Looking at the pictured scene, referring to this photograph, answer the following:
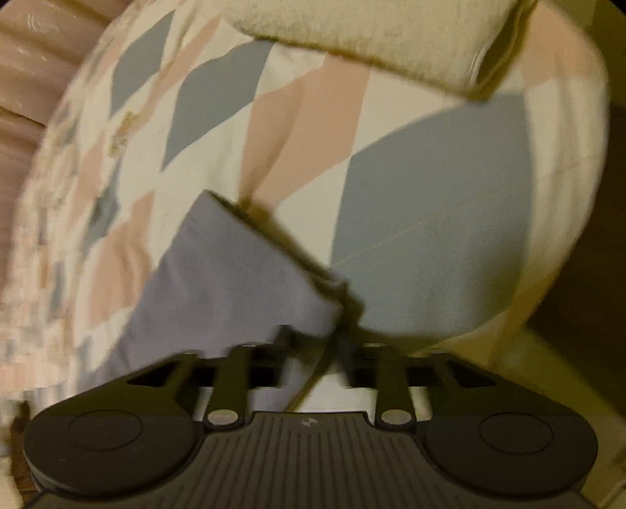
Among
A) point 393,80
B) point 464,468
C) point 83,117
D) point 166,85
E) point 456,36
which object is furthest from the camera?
point 83,117

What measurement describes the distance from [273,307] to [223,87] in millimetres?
245

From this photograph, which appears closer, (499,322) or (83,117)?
(499,322)

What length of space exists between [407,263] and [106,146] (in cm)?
50.1

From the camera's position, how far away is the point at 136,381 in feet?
0.218

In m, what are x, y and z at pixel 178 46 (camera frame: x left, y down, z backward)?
(0.210, -0.348, -0.325)

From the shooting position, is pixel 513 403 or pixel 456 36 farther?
pixel 456 36

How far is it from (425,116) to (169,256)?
20.1cm

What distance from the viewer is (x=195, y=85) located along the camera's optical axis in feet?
0.897

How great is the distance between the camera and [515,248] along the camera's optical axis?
133 millimetres

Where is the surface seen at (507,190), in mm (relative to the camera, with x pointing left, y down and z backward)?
(-109, -43, -133)

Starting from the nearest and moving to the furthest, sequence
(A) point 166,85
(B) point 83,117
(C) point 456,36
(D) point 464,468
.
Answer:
1. (D) point 464,468
2. (C) point 456,36
3. (A) point 166,85
4. (B) point 83,117

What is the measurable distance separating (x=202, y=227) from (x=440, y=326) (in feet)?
0.519

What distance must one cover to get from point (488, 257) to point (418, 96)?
111mm

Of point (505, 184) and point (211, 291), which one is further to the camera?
point (211, 291)

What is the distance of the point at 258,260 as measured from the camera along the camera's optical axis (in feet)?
0.520

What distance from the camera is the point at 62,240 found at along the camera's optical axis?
42.4 cm

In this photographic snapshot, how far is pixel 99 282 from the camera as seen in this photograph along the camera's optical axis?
0.303 metres

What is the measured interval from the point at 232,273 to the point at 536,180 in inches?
7.60

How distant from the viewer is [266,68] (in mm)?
238

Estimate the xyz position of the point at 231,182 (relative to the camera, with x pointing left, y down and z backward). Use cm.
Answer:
(6.9, -7.2, -23.5)

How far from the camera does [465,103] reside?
0.141m

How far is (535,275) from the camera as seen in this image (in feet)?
0.437
